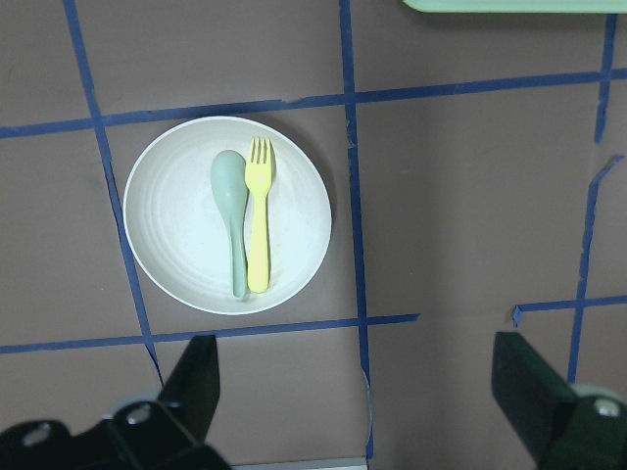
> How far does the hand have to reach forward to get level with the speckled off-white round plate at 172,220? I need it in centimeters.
That'd be 30.1 centimeters.
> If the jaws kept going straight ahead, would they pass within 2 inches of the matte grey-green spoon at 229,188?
no
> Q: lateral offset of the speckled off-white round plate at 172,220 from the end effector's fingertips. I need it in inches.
6.6 inches to the left or so.
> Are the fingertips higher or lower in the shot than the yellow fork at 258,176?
In the shot, the fingertips appear lower than the yellow fork at 258,176.
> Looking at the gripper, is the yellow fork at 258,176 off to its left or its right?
That's left.
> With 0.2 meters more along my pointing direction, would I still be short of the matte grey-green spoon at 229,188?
yes
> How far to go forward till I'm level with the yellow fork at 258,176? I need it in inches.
It's 11.1 inches.
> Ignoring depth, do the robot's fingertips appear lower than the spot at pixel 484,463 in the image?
No.
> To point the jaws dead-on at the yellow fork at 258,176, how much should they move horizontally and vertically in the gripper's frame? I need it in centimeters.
It's 7.7 centimeters to the left and 3.5 centimeters up.
